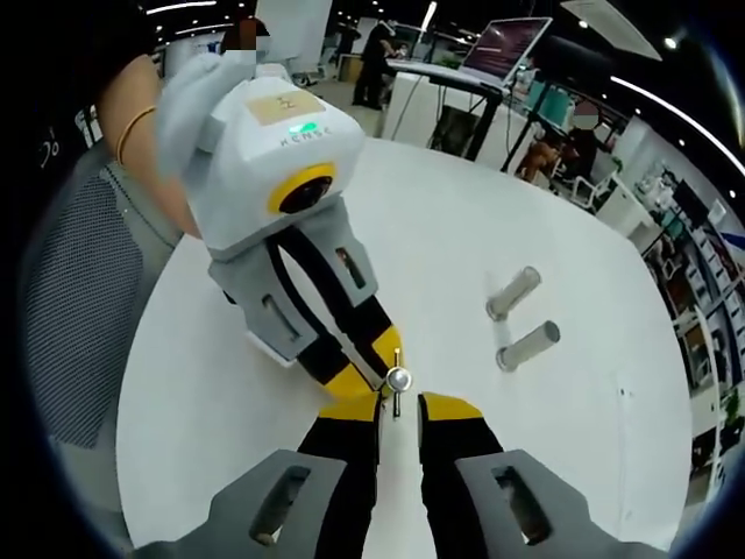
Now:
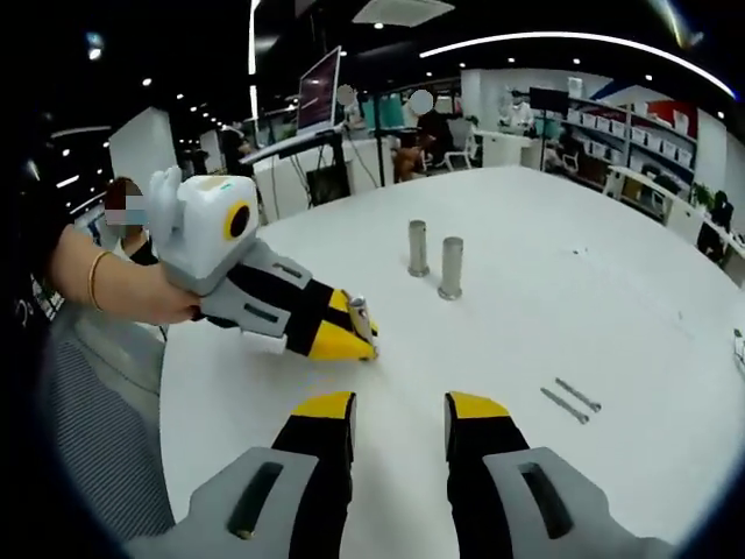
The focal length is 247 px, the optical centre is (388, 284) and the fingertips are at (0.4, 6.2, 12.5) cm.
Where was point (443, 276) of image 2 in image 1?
[515, 345]
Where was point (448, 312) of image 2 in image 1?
[495, 383]
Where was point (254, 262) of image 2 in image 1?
[315, 232]
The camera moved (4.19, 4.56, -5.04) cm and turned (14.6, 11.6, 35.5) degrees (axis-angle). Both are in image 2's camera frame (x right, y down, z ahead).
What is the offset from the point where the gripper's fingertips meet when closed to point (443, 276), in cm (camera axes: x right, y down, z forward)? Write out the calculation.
Same point in image 1: (515, 345)
Lens distortion: significant, but it mostly cancels in the depth
Corrected for the turn = (515, 345) rotated by (-14.6, -11.6, -35.5) degrees = (494, 333)
Parallax in y = 333 - 276 = 57 px
Pixels from centre = 333 - 284 = 49 px
Depth = (focal length · move down - pixels from centre · move ahead) / parallax = (247 · 4.56 - 49 · (-5.04)) / 57 = (1126.32 - (-246.96)) / 57 = 1373.28 / 57 = 24.1 cm
Right of the camera = (x - centre x) · depth / focal length = (443 - 388) · 24.1 / 247 = 5.4 cm
Down from the camera = (y - centre y) · depth / focal length = (276 - 284) · 24.1 / 247 = -0.8 cm
Offset = (right, down, depth) - fingertips = (5.4, -0.8, 24.1) - (0.4, 6.2, 12.5) = (5.0, -7.0, 11.6) cm
Is that point where the fingertips would close? no
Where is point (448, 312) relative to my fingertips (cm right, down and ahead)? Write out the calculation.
Same point in image 1: (495, 383)
Lens distortion: significant, but it mostly cancels in the depth
Corrected for the turn = (495, 383) rotated by (-14.6, -11.6, -35.5) degrees = (506, 377)
Parallax in y = 377 - 312 = 65 px
Pixels from centre = 377 - 284 = 93 px
Depth = (focal length · move down - pixels from centre · move ahead) / parallax = (247 · 4.56 - 93 · (-5.04)) / 65 = (1126.32 - (-468.72)) / 65 = 1595.04 / 65 = 24.5 cm
Right of the camera ≈ 6.2 cm
Down from the camera ≈ 2.9 cm
Offset = (right, down, depth) - fingertips = (6.2, 2.9, 24.5) - (0.4, 6.2, 12.5) = (5.8, -3.3, 12.0) cm
Is that point where the fingertips would close? no
